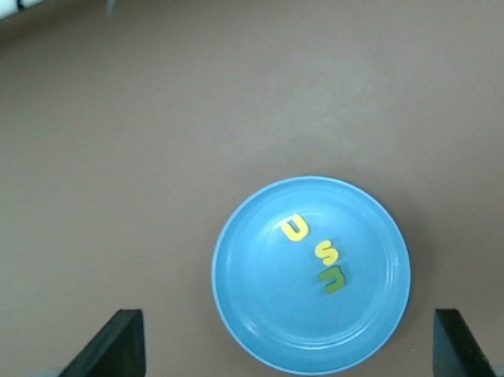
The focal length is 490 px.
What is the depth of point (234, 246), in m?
0.503
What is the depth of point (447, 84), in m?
0.515
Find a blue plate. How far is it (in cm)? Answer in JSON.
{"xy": [310, 272], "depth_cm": 50.5}
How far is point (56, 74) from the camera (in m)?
0.532
